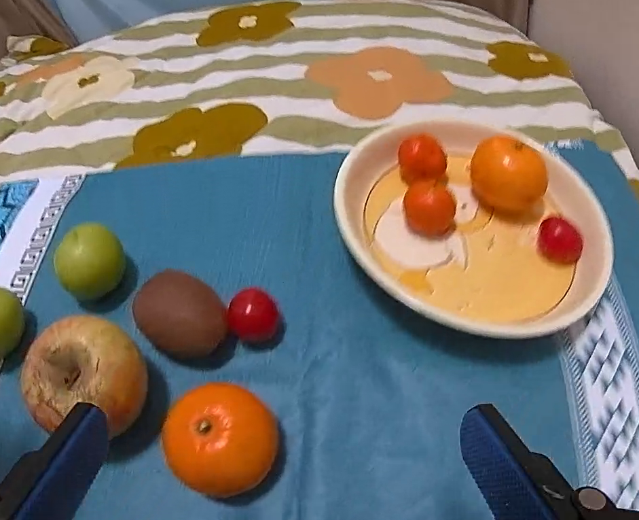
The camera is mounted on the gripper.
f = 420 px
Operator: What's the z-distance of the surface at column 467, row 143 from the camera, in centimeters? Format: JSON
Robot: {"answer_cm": 32.7}
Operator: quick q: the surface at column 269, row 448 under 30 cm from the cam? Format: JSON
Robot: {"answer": true}
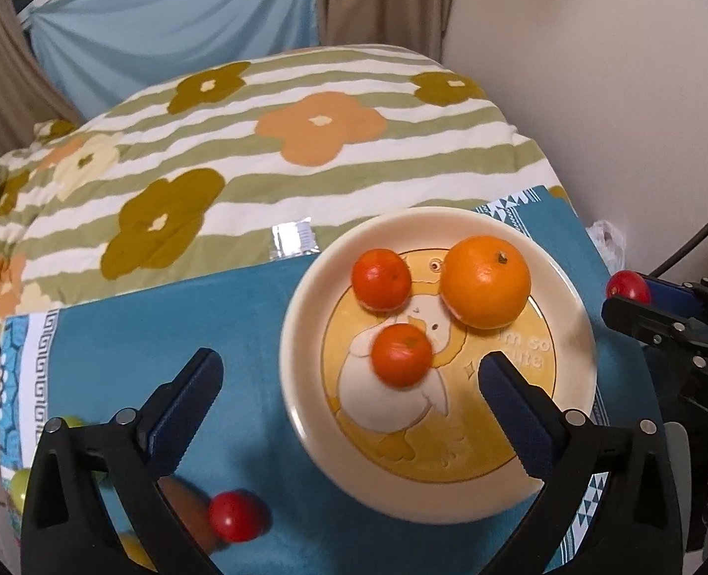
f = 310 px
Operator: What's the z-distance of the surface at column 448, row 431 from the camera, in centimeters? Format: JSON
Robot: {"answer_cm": 16.3}
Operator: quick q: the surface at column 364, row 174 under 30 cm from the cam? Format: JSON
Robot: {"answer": false}
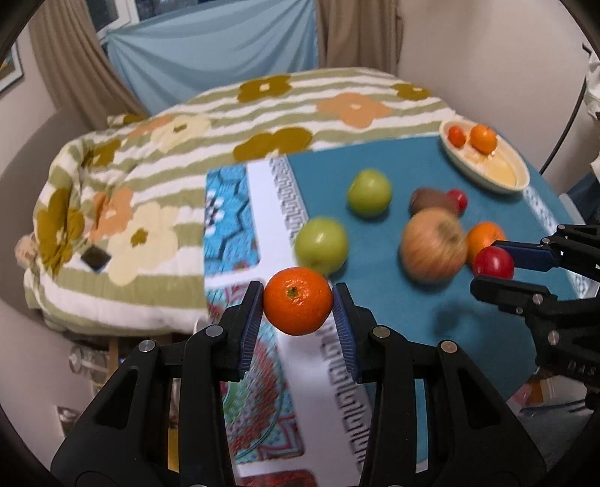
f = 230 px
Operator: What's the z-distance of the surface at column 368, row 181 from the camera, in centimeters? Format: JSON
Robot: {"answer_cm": 23.8}
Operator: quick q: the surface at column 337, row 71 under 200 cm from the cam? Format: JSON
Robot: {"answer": true}
